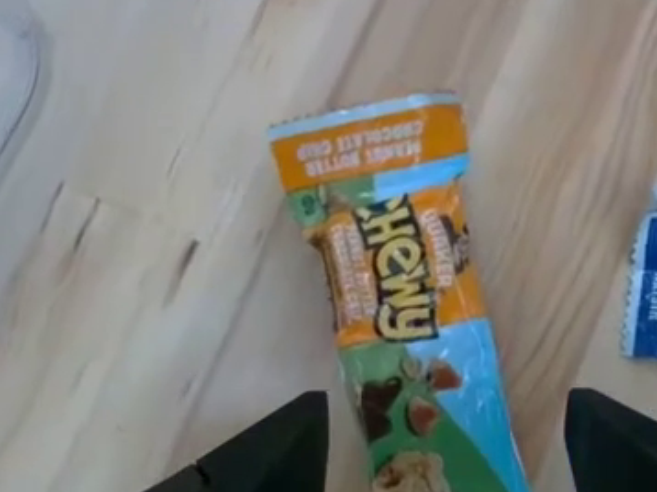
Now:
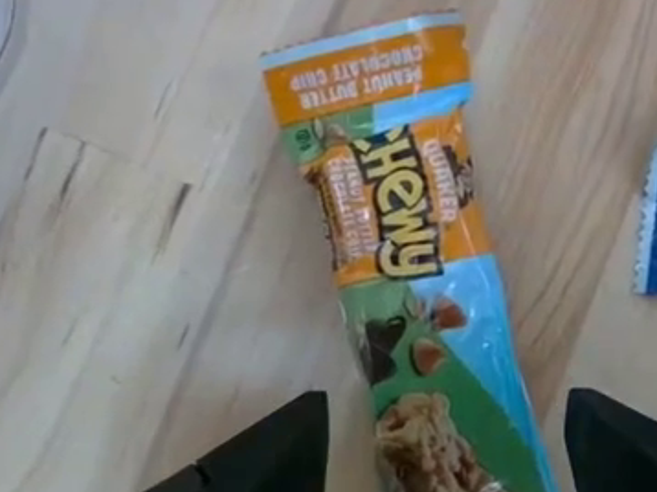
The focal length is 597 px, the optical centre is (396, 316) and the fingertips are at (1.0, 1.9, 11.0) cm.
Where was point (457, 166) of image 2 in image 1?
[454, 234]
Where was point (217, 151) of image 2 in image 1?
[225, 209]
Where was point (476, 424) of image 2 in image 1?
[468, 484]
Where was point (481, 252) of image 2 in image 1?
[476, 316]
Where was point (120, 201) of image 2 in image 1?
[130, 254]
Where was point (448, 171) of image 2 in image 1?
[445, 239]
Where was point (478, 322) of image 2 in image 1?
[471, 384]
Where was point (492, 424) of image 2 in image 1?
[484, 484]
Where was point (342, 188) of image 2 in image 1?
[344, 253]
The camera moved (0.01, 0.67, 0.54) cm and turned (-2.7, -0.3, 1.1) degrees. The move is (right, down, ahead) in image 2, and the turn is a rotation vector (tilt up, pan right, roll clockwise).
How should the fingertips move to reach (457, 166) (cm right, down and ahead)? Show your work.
In image 1: (454, 234)
Lens distortion: small
With the camera's turn undone = (454, 234) rotated by (2.7, 0.3, -1.1) degrees = (456, 204)
Parallax in y = 204 - 166 = 38 px
Pixels from centre = 204 - 316 = -112 px
Depth = (focal length * move down - pixels from centre * move ahead) / parallax = (597 * 0.67 - (-112) * 0.54) / 38 = (399.99 - (-60.48)) / 38 = 460.47 / 38 = 12.1 cm
Right of the camera = (x - centre x) * depth / focal length = (457 - 396) * 12.1 / 597 = 1.2 cm
Down from the camera = (y - centre y) * depth / focal length = (166 - 316) * 12.1 / 597 = -3.0 cm
From the fingertips = (right, down, depth) - fingertips = (1.2, -3.0, 12.1) - (1.0, 1.9, 11.0) = (0.2, -4.9, 1.1) cm
Between the fingers? no
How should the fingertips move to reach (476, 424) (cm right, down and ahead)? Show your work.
In image 1: (468, 484)
Lens distortion: small
With the camera's turn undone = (468, 484) rotated by (2.7, 0.3, -1.1) degrees = (473, 453)
Parallax in y = 453 - 424 = 29 px
Pixels from centre = 453 - 316 = 137 px
Depth = (focal length * move down - pixels from centre * move ahead) / parallax = (597 * 0.67 - 137 * 0.54) / 29 = (399.99 - 73.98) / 29 = 326.01 / 29 = 11.2 cm
Right of the camera = (x - centre x) * depth / focal length = (476 - 396) * 11.2 / 597 = 1.5 cm
Down from the camera = (y - centre y) * depth / focal length = (424 - 316) * 11.2 / 597 = 2.0 cm
From the fingertips = (right, down, depth) - fingertips = (1.5, 2.0, 11.2) - (1.0, 1.9, 11.0) = (0.5, 0.1, 0.2) cm
Between the fingers? yes
